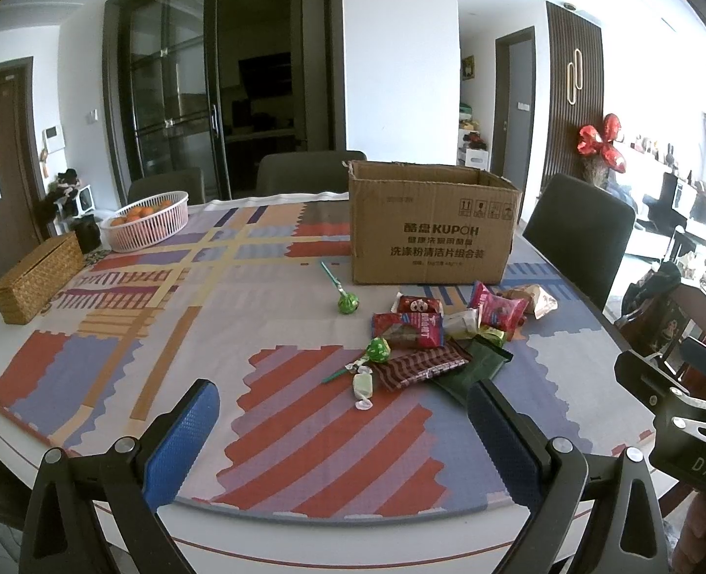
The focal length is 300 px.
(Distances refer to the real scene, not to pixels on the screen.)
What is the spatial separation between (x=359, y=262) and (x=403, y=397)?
195 mm

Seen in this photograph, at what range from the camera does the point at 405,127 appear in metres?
1.386

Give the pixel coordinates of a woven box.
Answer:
(38, 276)

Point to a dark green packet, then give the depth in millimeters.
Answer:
[471,372], 276 millimeters

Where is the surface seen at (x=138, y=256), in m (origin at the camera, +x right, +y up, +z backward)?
(-0.467, 0.072, -0.535)

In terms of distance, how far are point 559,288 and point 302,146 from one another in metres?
1.656

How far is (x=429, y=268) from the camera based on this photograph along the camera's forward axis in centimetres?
40.7

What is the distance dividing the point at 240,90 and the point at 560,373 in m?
3.776

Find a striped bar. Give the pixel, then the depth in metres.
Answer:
[420,367], 0.279 metres

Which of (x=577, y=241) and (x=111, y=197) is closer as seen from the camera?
(x=577, y=241)

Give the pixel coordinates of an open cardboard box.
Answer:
[431, 228]

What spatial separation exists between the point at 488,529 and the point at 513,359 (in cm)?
19.4

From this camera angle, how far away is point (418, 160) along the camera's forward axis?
4.853 feet

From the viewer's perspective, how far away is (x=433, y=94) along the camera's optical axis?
4.205 ft

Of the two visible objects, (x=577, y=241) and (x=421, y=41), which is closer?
(x=577, y=241)

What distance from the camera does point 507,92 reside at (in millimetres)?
2689

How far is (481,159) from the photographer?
324.4 cm

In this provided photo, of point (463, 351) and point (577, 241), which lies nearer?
point (463, 351)

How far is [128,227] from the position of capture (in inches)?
20.68

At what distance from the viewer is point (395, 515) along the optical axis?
0.170 meters

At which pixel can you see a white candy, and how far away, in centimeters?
(362, 387), 26.6 centimeters

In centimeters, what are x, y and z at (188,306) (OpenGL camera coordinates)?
(-23.6, -2.7, -38.6)
